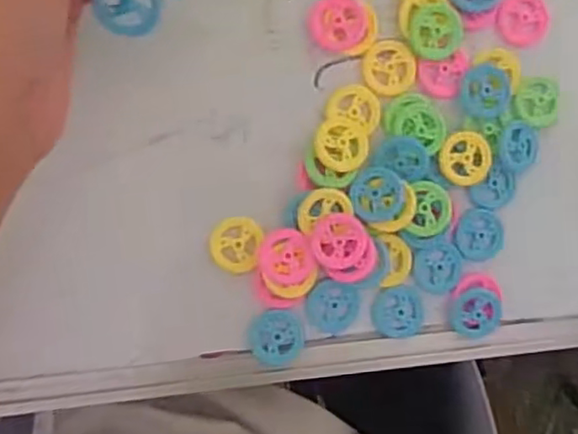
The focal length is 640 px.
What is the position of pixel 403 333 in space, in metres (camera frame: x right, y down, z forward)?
(0.065, 0.066, 0.356)

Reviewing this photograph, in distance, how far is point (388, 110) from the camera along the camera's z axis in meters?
0.352

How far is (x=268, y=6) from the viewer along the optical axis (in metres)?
0.345

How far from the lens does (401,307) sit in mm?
356

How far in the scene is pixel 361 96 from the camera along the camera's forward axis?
35.1 centimetres

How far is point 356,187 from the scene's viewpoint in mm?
346

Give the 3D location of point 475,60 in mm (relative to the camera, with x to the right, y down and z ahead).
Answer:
(106, -89, 362)

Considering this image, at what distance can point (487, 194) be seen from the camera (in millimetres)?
363

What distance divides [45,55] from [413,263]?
218mm

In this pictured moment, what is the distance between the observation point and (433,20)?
349 millimetres

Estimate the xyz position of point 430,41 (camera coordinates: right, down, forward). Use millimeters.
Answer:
(77, -95, 349)

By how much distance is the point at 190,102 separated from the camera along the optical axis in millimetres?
344

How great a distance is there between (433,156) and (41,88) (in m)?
0.207

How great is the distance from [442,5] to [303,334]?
0.639 ft

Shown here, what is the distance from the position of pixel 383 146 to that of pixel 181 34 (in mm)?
121

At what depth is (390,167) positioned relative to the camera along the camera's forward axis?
346 millimetres

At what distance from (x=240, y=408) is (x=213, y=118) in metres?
0.184

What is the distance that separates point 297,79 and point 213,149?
0.059 meters
